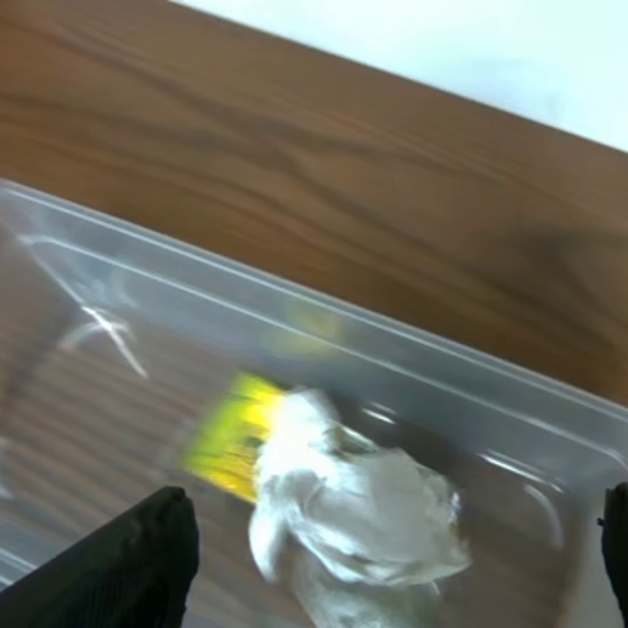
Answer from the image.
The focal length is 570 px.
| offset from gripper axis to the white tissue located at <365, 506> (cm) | left 1.2 and down 10.8 |
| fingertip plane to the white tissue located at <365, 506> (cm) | 11.1 |
